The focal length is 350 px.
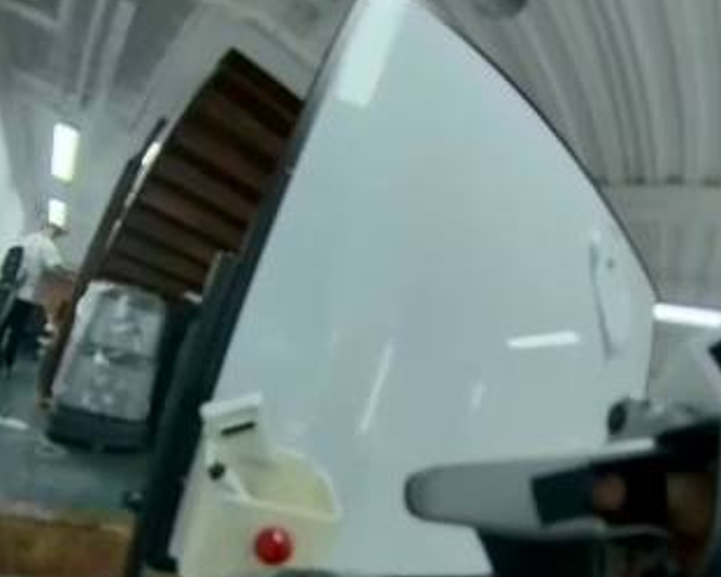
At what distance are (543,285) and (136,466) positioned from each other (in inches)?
85.00

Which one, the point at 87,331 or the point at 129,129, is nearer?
the point at 87,331

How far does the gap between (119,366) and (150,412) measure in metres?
0.380

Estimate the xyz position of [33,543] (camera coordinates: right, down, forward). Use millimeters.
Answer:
(-1166, 838, 682)

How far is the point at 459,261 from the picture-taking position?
48.7cm

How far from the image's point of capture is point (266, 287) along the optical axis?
1.113 ft

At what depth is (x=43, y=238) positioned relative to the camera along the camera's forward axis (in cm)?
269.2

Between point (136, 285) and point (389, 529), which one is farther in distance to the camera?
point (136, 285)

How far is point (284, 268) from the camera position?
0.353 metres

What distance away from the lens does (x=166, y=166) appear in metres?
2.258

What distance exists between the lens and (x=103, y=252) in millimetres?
2433

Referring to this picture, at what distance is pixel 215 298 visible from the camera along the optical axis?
0.997ft

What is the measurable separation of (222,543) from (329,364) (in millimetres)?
209

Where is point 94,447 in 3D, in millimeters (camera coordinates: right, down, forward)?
(-1619, 888, 1584)

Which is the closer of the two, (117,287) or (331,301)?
(331,301)

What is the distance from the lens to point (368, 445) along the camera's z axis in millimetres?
370

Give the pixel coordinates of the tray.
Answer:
(291, 501)

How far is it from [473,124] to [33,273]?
3.793 metres
